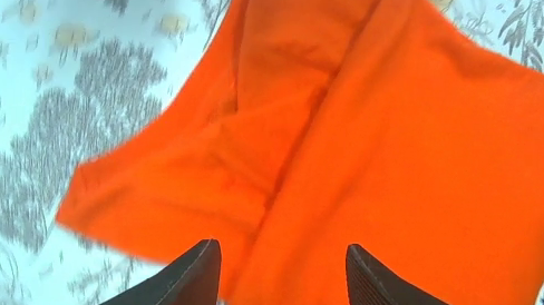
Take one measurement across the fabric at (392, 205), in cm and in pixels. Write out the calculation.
Real size: about 22.4 cm
Endpoints: (187, 84), (536, 291)
Size in pixels = sqrt((536 - 187)^2 + (291 - 84)^2) = 406 px
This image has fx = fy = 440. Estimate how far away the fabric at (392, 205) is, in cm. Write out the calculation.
Distance = focal length * real size / size in pixels = 440 * 22.4 / 406 = 24.3 cm
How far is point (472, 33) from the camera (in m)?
0.285
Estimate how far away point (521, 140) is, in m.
0.244
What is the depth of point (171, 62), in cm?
25.6
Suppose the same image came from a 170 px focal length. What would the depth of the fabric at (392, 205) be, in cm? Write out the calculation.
Distance = focal length * real size / size in pixels = 170 * 22.4 / 406 = 9.4 cm
